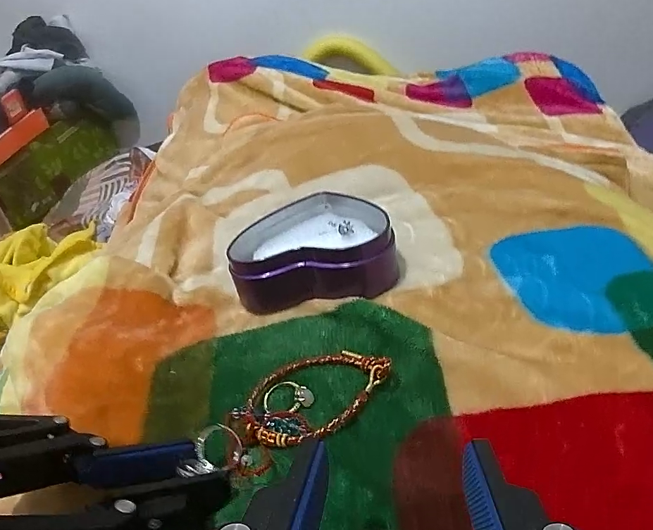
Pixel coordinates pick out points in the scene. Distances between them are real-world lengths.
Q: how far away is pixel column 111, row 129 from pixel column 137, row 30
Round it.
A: It's about 47 cm.
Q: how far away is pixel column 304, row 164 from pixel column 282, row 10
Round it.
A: It's about 125 cm.
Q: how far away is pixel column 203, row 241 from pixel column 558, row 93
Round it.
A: It's about 59 cm.
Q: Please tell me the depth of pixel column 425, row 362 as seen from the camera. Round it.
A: The depth is 19 cm.
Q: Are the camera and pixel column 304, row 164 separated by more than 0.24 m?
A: yes
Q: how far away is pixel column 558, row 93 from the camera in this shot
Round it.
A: 60 cm.
